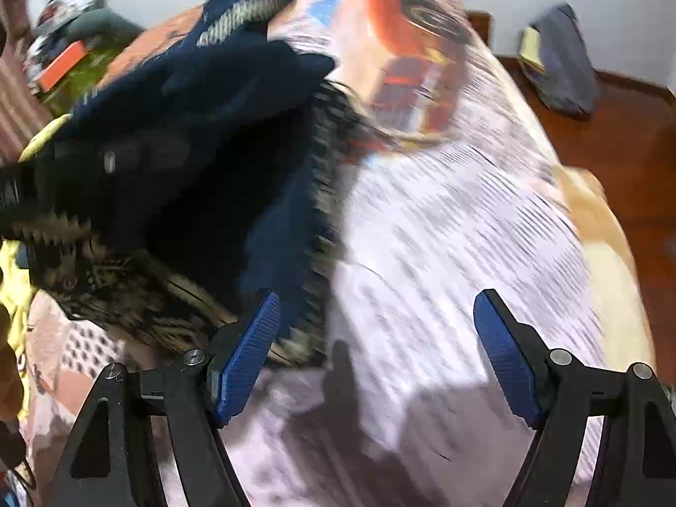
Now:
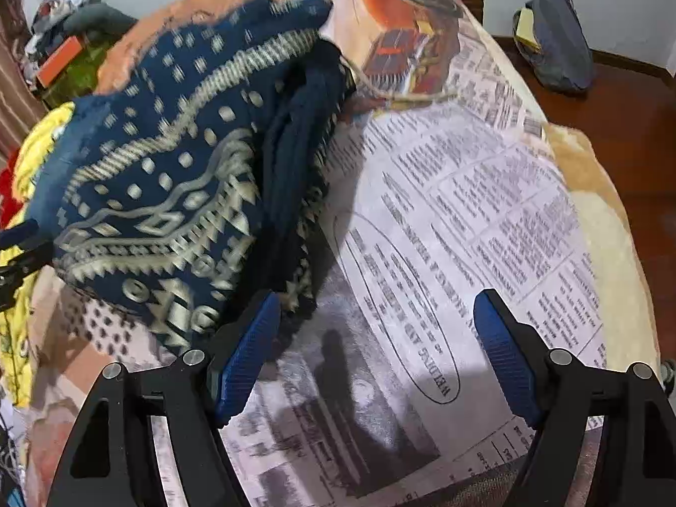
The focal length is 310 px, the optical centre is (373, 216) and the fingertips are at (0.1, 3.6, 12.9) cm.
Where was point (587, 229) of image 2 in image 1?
[597, 287]
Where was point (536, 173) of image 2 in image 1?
[547, 225]
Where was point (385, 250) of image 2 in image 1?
[395, 306]
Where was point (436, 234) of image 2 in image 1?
[446, 293]
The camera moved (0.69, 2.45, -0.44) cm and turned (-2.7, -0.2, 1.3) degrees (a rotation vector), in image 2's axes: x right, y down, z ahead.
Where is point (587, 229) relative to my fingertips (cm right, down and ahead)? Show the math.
In image 1: (597, 287)
Lens distortion: too large to triangulate
Depth by eye ≈ 17.2 cm
Right of the camera ≈ 14.3 cm
Down from the camera ≈ 0.9 cm
Offset = (right, down, depth) - fingertips = (14.3, 0.9, 17.2) - (0.1, 3.6, 12.9) = (14.2, -2.7, 4.3) cm
Would closing now pinch that exact spot? no
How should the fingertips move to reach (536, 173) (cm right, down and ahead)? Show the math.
In image 1: (547, 225)
Lens distortion: too large to triangulate
Depth by eye ≈ 20.0 cm
Right of the camera ≈ 11.7 cm
Down from the camera ≈ -3.1 cm
Offset = (right, down, depth) - fingertips = (11.7, -3.1, 20.0) - (0.1, 3.6, 12.9) = (11.6, -6.7, 7.1) cm
Would closing now pinch that exact spot? no
